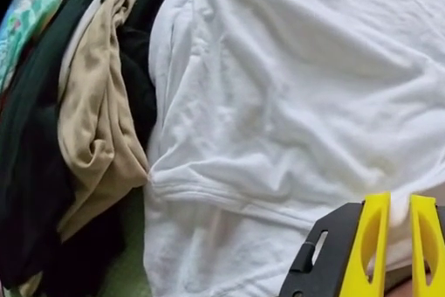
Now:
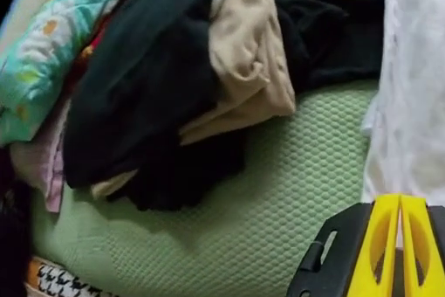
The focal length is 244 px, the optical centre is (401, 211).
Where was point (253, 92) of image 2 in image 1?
[102, 172]
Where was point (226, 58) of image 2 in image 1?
[70, 145]
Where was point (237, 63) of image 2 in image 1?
[78, 149]
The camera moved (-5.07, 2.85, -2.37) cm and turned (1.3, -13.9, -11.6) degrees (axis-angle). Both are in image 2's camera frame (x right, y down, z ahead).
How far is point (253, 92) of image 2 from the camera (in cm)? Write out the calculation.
Match in image 1: (102, 172)
Lens distortion: too large to triangulate
Depth by eye ≈ 14.3 cm
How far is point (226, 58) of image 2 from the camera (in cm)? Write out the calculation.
Match in image 1: (70, 145)
Lens distortion: too large to triangulate
Depth by eye ≈ 12.3 cm
